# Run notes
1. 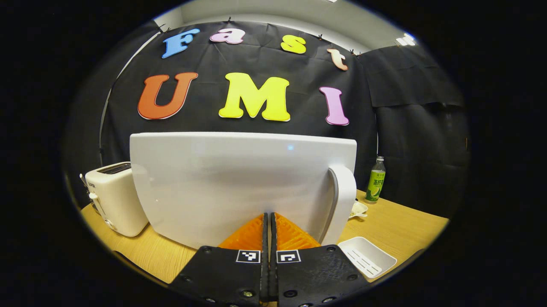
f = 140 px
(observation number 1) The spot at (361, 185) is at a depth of 0.773 meters.
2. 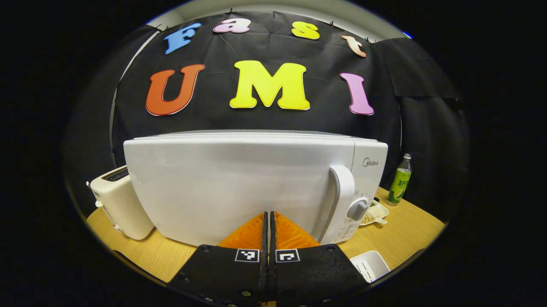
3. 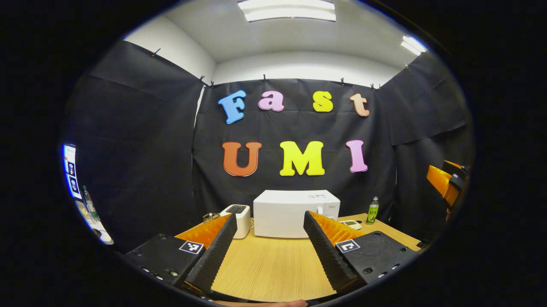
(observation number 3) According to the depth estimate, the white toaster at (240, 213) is 0.583 meters from the camera.
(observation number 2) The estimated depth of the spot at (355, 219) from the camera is 0.156 meters.
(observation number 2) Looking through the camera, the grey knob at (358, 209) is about 0.155 meters away.
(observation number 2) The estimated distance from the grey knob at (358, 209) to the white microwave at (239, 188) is 0.168 meters.
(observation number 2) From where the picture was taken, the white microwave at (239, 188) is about 0.132 meters away.
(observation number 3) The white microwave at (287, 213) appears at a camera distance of 0.553 meters.
